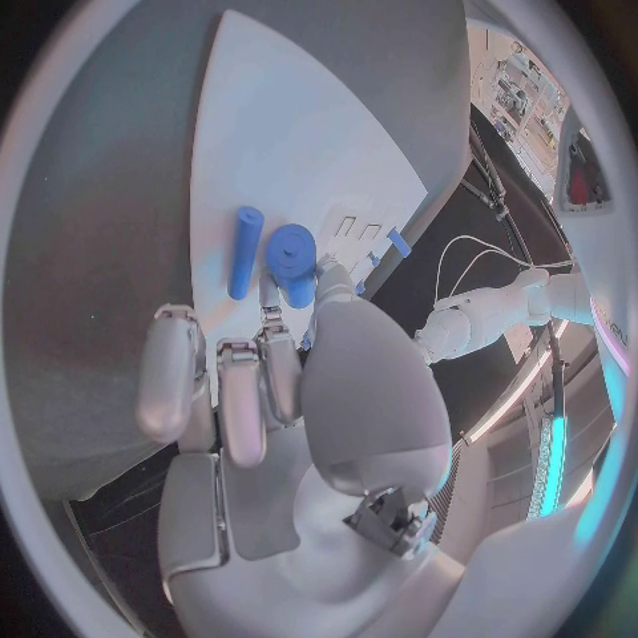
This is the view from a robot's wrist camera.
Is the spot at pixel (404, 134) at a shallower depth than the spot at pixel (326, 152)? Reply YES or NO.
NO
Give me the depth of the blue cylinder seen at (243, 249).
8.9 cm
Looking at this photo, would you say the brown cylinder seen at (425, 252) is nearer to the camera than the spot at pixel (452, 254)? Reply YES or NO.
This photo doesn't show any brown cylinder.
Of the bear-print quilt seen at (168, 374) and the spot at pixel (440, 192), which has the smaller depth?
The camera can't see the bear-print quilt from here.
